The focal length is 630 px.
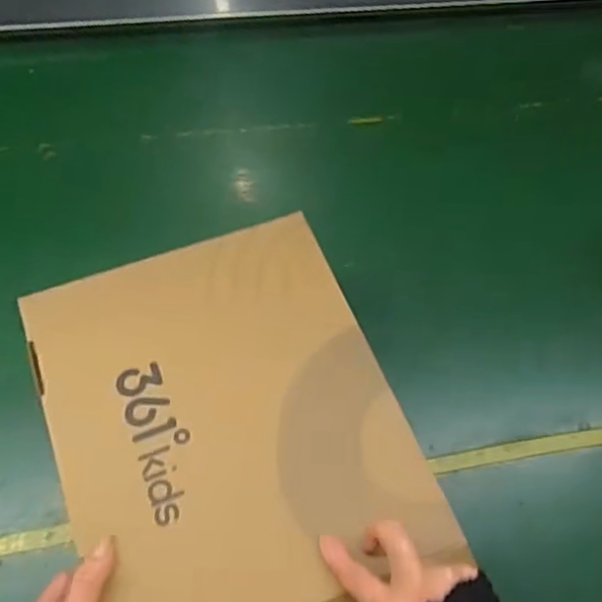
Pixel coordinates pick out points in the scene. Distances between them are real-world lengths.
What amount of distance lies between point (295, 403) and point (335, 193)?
0.356 metres

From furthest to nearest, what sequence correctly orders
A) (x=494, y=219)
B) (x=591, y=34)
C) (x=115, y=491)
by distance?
(x=591, y=34) → (x=494, y=219) → (x=115, y=491)

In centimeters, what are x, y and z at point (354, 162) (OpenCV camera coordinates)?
(6.8, -17.3, 80.1)

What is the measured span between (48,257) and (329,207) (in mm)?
316

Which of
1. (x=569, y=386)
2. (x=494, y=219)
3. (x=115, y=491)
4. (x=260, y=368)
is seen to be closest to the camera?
(x=115, y=491)

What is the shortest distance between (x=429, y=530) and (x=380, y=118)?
1.828 ft

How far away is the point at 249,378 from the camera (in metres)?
0.506

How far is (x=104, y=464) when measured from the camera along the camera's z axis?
0.470m

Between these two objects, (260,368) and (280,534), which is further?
(260,368)

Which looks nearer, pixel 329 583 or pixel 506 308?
pixel 329 583

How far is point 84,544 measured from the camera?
1.448 feet

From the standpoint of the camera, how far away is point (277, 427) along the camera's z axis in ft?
1.588

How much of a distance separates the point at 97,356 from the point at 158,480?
11.5 cm

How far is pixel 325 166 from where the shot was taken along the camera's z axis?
793 millimetres

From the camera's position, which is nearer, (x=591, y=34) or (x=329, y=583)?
(x=329, y=583)

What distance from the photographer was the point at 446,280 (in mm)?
712

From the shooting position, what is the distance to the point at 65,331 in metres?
0.525

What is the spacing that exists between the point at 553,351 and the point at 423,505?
11.24 inches

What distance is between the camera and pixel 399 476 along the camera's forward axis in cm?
45.8

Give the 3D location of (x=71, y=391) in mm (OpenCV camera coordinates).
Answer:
(-173, 70, 501)

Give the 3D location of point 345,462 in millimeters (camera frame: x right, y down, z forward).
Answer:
(33, 120, 465)

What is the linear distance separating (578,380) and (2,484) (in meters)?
0.564

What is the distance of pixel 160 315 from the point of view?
533 millimetres
